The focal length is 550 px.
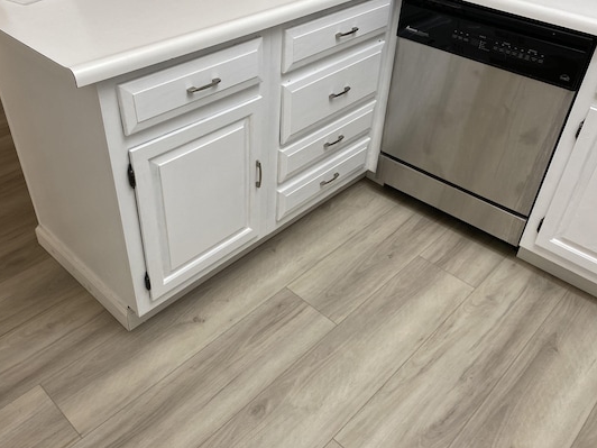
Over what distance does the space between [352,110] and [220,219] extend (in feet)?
2.16

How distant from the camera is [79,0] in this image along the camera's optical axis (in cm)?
133

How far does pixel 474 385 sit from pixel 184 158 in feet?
3.36

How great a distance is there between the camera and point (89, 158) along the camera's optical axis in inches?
51.1

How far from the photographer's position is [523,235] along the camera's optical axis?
1911 millimetres

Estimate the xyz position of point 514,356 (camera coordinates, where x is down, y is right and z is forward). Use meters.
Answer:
(0.39, 0.64, 1.68)

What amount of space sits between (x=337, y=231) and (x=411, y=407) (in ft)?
2.47

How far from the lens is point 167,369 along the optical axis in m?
1.57

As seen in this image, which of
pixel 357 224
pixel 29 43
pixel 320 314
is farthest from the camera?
pixel 357 224

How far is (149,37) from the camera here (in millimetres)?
1155

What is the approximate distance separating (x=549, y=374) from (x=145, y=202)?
124 centimetres

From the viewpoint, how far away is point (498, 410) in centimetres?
153

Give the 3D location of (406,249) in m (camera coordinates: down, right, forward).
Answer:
(0.09, 0.40, 2.03)

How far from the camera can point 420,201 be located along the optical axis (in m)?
2.25

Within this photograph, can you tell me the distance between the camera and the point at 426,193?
2.11 metres

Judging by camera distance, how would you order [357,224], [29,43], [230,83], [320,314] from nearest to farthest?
[29,43], [230,83], [320,314], [357,224]

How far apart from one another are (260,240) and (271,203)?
0.17 m

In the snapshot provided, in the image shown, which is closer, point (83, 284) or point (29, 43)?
point (29, 43)

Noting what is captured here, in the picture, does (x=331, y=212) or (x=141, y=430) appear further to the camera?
(x=331, y=212)

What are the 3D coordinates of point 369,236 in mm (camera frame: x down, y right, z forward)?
(46, 267, 2075)

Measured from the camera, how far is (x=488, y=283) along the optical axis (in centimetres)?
192

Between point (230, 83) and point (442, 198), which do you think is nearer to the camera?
point (230, 83)

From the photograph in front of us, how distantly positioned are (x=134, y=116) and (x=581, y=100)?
4.03 ft
